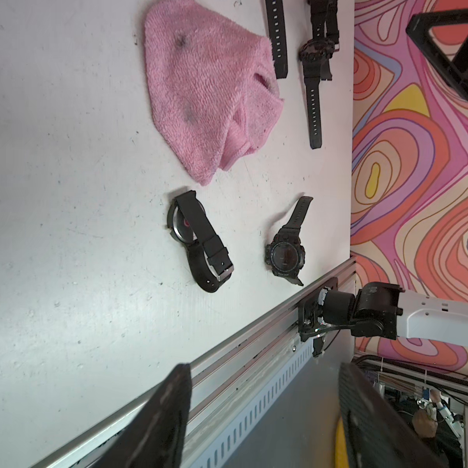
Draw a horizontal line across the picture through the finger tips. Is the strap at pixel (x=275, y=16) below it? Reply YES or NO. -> NO.
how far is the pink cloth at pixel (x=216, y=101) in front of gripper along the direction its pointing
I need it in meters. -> Moving straight along its axis, the tool tip reaches the level of the pink cloth at pixel (x=216, y=101) after 0.162 m.
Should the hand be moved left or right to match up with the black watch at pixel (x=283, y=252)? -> In this image, the black watch at pixel (x=283, y=252) sits on the gripper's right.
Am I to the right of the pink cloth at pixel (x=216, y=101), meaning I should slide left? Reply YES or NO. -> YES.
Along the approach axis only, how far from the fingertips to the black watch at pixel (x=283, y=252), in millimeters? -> The forward offset of the black watch at pixel (x=283, y=252) from the gripper's fingertips along the approach axis is 232 mm.
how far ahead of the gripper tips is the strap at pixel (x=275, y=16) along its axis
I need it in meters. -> The fingertips would draw level with the strap at pixel (x=275, y=16) after a forward move of 0.342 m.
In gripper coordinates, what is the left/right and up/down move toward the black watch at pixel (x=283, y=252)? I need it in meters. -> The sideways and vertical offset from the gripper's axis to the black watch at pixel (x=283, y=252) is 0.027 m right and 0.091 m down.
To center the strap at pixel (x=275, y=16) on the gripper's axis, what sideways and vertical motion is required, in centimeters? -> Aligning the claw with the strap at pixel (x=275, y=16) in the end effector's frame takes 1.6 cm right and 16.4 cm up.
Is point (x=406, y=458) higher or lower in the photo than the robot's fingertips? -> Point (x=406, y=458) is lower in the photo.
